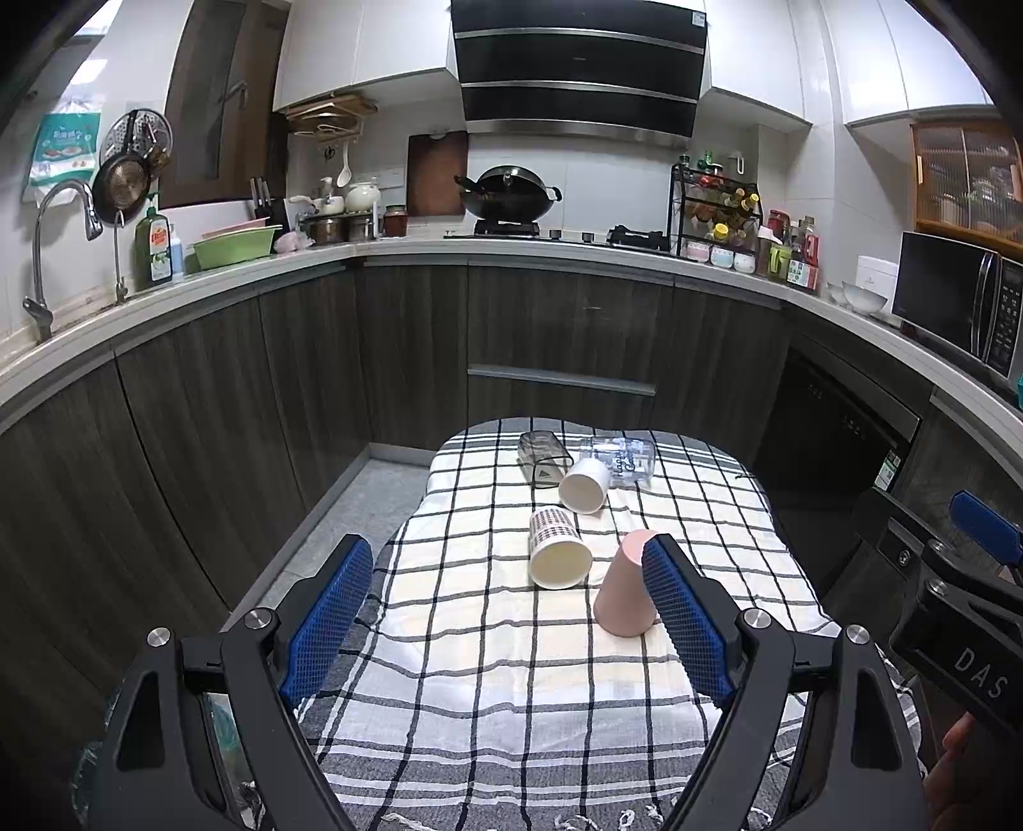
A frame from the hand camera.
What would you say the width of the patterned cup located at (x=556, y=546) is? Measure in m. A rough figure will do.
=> roughly 0.07 meters
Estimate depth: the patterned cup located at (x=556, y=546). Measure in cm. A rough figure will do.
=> roughly 42 centimeters
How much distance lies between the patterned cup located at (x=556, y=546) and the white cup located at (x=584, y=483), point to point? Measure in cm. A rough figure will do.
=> roughly 15 centimeters
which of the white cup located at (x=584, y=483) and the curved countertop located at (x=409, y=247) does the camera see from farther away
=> the curved countertop
